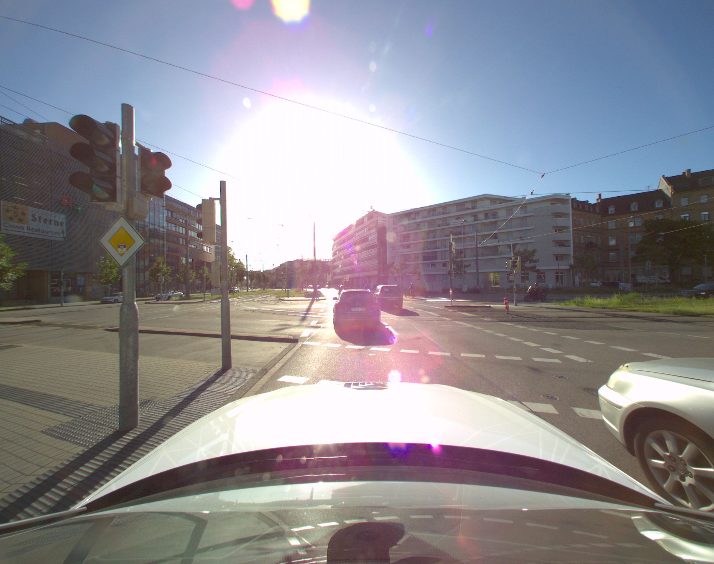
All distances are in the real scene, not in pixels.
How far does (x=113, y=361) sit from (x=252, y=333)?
13.4ft

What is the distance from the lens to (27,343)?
28.4ft

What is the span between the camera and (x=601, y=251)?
194 feet

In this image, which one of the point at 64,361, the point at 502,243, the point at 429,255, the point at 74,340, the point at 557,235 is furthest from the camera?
the point at 429,255

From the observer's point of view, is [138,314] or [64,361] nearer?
[64,361]

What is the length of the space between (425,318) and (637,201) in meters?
76.0

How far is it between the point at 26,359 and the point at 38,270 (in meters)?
48.0

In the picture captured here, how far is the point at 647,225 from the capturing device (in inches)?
1796

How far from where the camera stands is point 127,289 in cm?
5481

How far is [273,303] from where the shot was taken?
27371 millimetres

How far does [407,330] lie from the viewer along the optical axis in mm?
9294

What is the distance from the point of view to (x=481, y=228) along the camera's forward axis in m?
61.7

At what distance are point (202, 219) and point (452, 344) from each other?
6.26 meters

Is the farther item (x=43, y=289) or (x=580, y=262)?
(x=43, y=289)

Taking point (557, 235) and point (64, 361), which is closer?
point (64, 361)

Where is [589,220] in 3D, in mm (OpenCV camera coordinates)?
(48992, -12830, 57582)

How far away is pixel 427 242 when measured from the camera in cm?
7032

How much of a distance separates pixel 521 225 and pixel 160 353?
6492 cm

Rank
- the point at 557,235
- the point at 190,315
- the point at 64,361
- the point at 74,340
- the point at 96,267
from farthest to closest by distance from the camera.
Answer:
the point at 557,235 → the point at 96,267 → the point at 190,315 → the point at 74,340 → the point at 64,361

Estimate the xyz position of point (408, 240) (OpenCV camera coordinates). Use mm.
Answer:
(12722, -10600, 72404)

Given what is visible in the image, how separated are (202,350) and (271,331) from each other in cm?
303

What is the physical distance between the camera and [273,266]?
50.7 m

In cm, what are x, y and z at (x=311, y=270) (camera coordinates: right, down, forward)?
(-960, -184, 5026)
